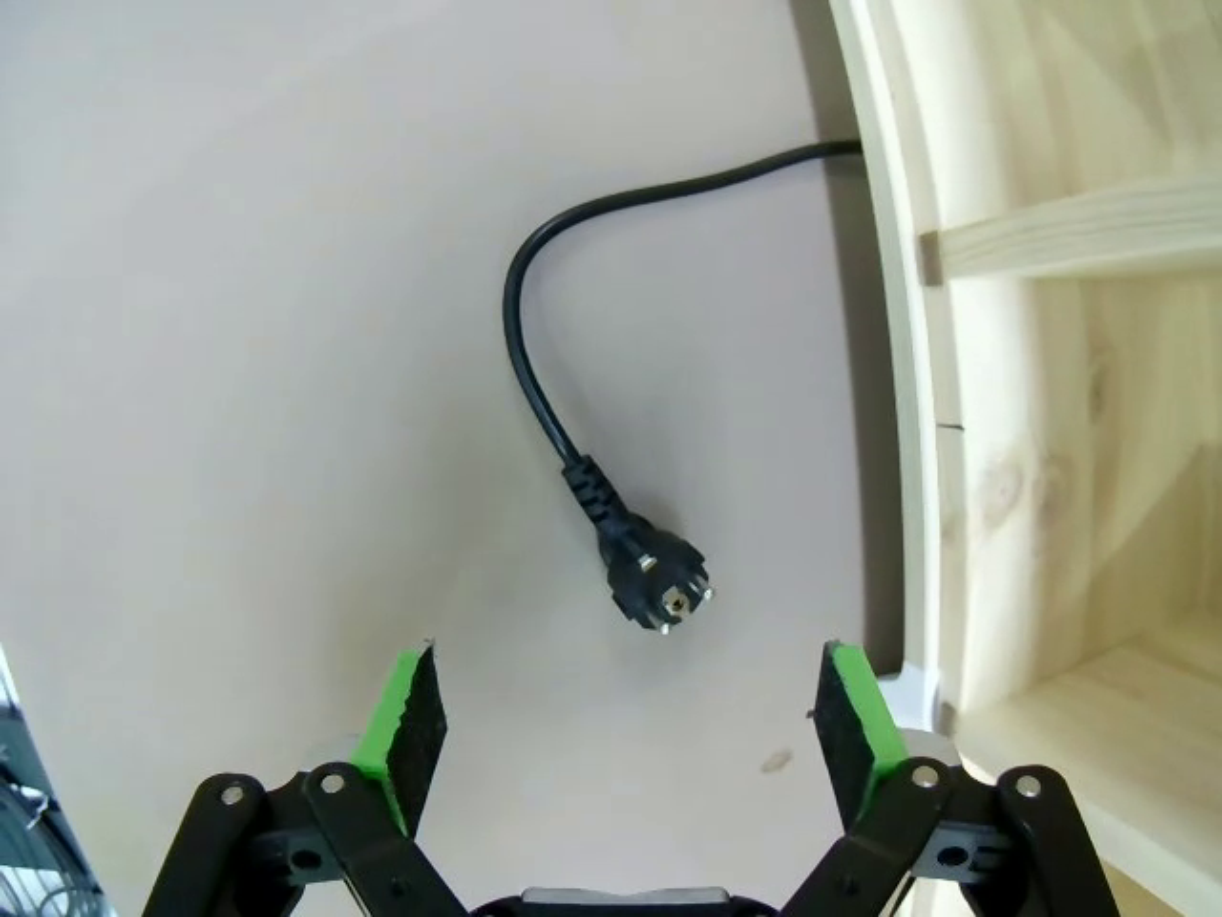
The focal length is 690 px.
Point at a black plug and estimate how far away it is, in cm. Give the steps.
Pixel: (655, 572)
Edges: (573, 494), (692, 613)
Size in the image = √((692 − 573)² + (613 − 494)²) = 168 px
Real size ≈ 6.2 cm
Distance from the camera = focal length × real size / size in the image = 690 × 6.2 / 168 = 25.5 cm
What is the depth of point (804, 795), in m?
0.31
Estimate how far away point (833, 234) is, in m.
0.28
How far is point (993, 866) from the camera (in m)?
0.09
